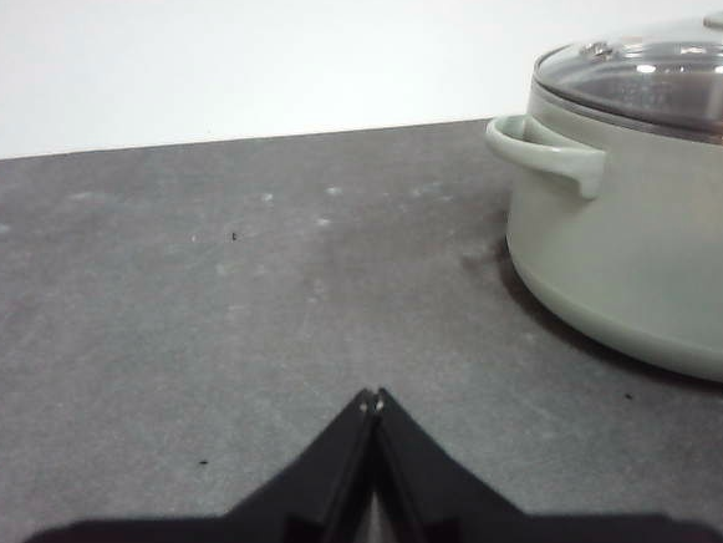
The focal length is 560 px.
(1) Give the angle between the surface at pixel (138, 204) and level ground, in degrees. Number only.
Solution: 0
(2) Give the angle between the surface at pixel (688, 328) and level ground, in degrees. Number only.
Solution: 89
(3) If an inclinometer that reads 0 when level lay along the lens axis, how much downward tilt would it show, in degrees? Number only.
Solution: 30
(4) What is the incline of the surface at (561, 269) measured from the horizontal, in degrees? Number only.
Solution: 90
